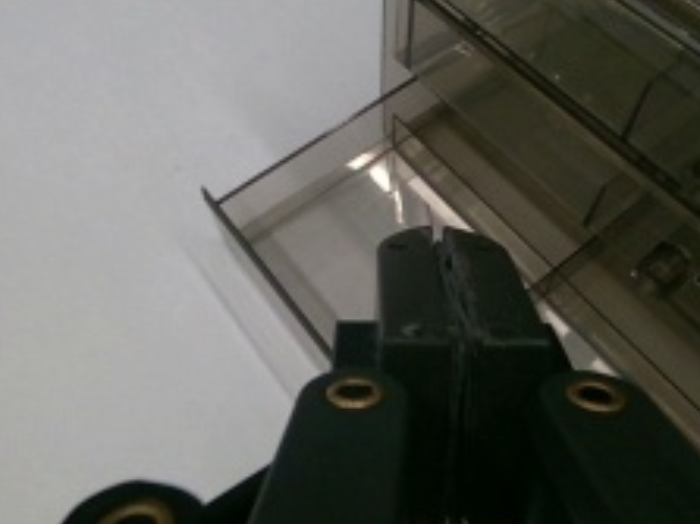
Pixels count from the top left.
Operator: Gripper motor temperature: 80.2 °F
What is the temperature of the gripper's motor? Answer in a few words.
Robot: 80.2 °F
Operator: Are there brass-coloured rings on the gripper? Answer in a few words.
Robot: Yes, there are.
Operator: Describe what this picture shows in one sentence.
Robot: A black gripper with its jaws closed is positioned over an open, transparent drawer of a smoky see-through unit on a pale surface.
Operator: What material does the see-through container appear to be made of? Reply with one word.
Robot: Plastic
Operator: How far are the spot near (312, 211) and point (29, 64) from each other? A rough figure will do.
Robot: Around 13 cm.
